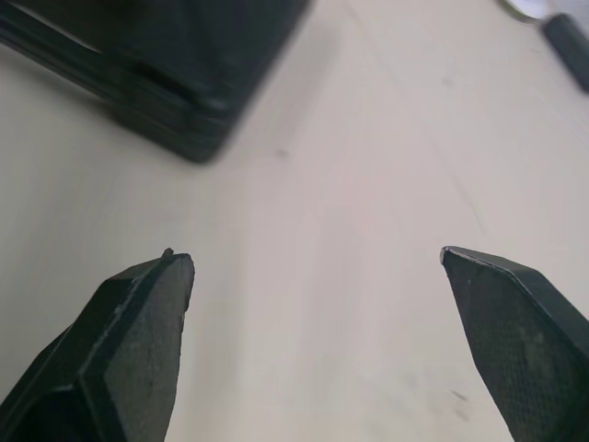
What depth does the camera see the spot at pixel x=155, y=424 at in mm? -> 71 mm.
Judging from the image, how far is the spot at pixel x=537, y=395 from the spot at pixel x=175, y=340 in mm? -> 75 mm.
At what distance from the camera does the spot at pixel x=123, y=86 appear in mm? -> 173 mm.
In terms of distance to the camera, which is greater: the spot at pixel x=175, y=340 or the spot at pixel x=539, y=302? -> The spot at pixel x=175, y=340.
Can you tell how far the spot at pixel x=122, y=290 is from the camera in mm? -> 68 mm.
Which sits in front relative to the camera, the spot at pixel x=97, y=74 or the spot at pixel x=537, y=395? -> The spot at pixel x=537, y=395.
